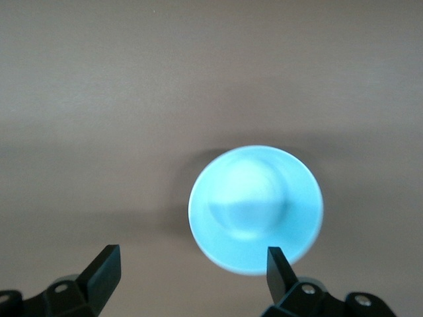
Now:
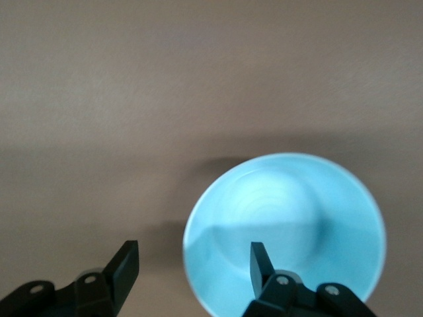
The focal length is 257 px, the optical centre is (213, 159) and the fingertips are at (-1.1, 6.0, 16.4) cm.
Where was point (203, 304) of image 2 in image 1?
[208, 255]
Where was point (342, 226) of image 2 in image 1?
[298, 204]
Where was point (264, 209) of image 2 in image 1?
[245, 189]
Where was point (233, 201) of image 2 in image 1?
[222, 182]
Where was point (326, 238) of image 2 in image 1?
[287, 212]
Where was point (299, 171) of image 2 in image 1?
[269, 160]
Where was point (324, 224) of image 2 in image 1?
[287, 202]
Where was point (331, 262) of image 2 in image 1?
[289, 229]
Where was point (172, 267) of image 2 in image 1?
[180, 233]
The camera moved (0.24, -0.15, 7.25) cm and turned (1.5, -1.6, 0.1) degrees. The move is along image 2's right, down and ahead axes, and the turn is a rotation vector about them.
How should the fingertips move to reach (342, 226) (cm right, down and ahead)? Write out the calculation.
Match in image 1: (298, 204)
Lens distortion: small
Without the rotation = (298, 204) rotated by (-1.5, 1.6, -0.1) degrees = (307, 211)
Shift in x = 307 - 342 = -35 px
Pixels from centre = 307 - 213 = 94 px
Depth = (focal length · move right - pixels from centre · move ahead) / shift = (257 · 0.24 - 94 · 7.25) / (-35) = (61.68 - 681.5) / (-35) = -619.82 / (-35) = 17.7 cm
Right of the camera = (x - centre x) · depth / focal length = (342 - 213) · 17.7 / 257 = 8.9 cm
Down from the camera = (y - centre y) · depth / focal length = (226 - 159) · 17.7 / 257 = 4.6 cm
Offset = (right, down, depth) - fingertips = (8.9, 4.6, 17.7) - (-1.1, 6.0, 16.4) = (10.0, -1.4, 1.3) cm
Between the fingers? no
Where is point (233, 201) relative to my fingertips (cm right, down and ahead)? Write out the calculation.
Match in image 1: (222, 182)
Lens distortion: small, but there's too little parallax to triangulate reliably
Depth ≈ 19.2 cm
Right of the camera = (x - centre x) · depth / focal length = (233 - 213) · 19.2 / 257 = 1.5 cm
Down from the camera = (y - centre y) · depth / focal length = (201 - 159) · 19.2 / 257 = 3.1 cm
Offset = (right, down, depth) - fingertips = (1.5, 3.1, 19.2) - (-1.1, 6.0, 16.4) = (2.6, -2.9, 2.8) cm
Between the fingers? no
